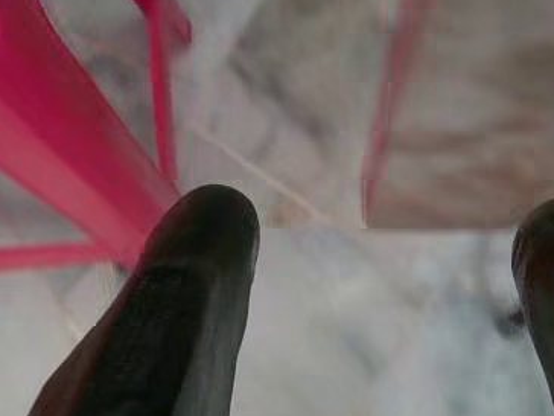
1. The surface at (238,57): more than 1 m from the lens or not? (Y/N)
N
2. the depth at the surface at (410,351)?
0.660 m
3. How far is the surface at (73,125) from me, looking through this camera?
0.417 m
4. Determine whether the surface at (288,185) is located at a distance greater than 2 m from the camera. (Y/N)
N
5. what depth is the surface at (305,381) at
0.658 m
